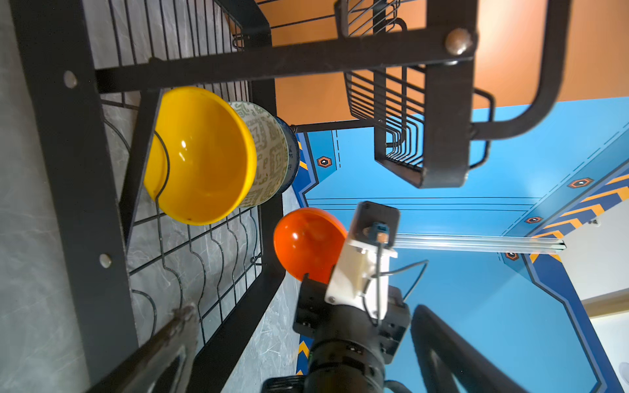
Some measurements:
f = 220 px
How much left-right adjustment before the fingers are lined up with the glossy plain yellow round bowl at 203,156? A rough figure will do. -> Left by 10 cm.
move needed by the fingertips to reach the pale green geometric-patterned bowl at 269,150, gripper frame
A rough figure will do. -> Left by 4 cm, up by 1 cm and forward by 19 cm.
How far must you still advance to be level with the glossy plain yellow round bowl at 203,156? A rough figure will do. -> 14 cm.
